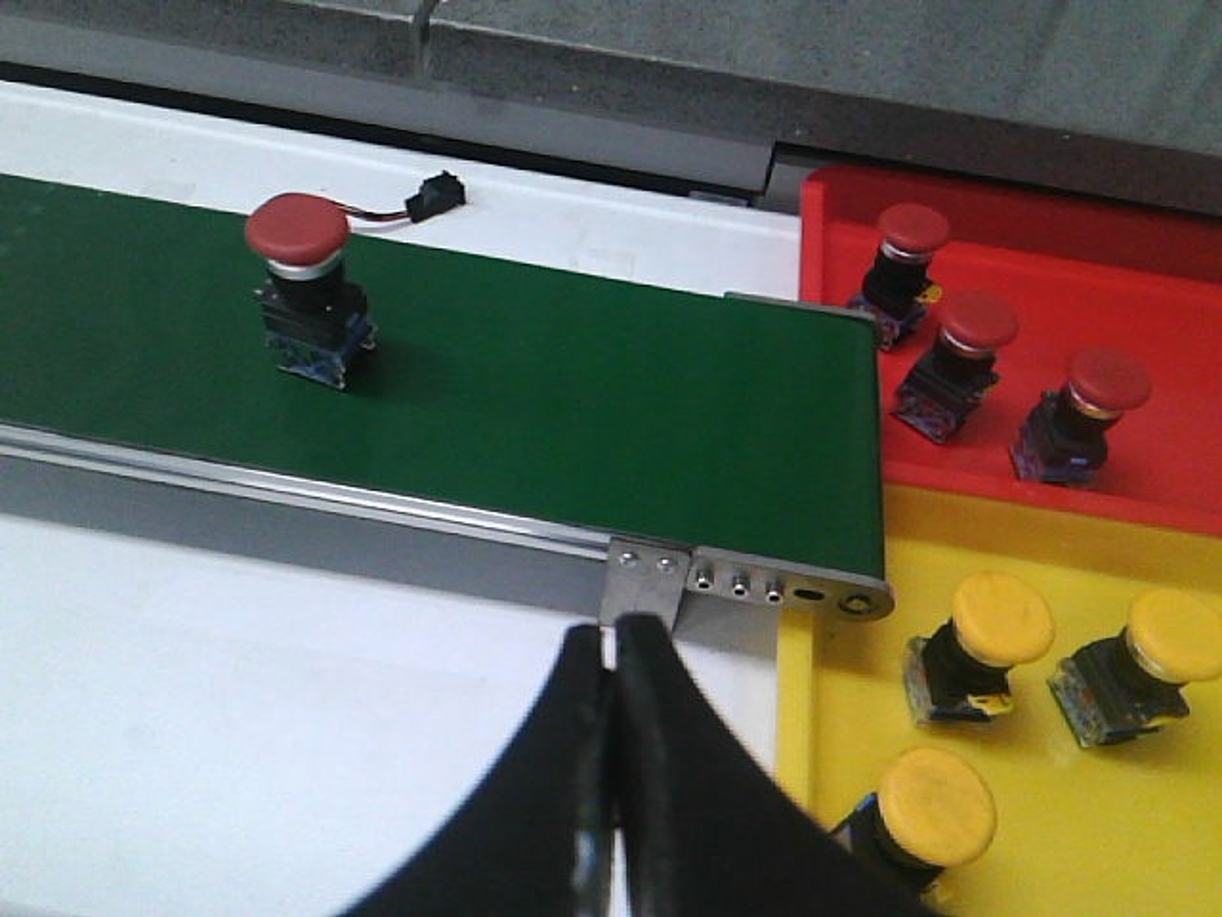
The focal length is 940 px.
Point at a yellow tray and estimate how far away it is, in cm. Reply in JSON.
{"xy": [1110, 830], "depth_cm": 38.1}
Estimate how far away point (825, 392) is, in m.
0.43
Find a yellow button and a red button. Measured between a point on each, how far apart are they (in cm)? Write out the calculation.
Yellow button: pixel (936, 803), depth ~ 30.8 cm
Red button: pixel (298, 230), depth ~ 35.8 cm
Offset across the image ~ 29.8 cm
Depth offset = 35.8 - 30.8 = 5.0 cm
Straight-line distance = sqrt(offset across the image**2 + depth offset**2) = sqrt(29.8**2 + 5.0**2) = 30.2 cm
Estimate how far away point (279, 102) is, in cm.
63.6
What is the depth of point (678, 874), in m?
0.06
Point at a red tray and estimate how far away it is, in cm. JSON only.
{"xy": [1110, 276], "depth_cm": 60.2}
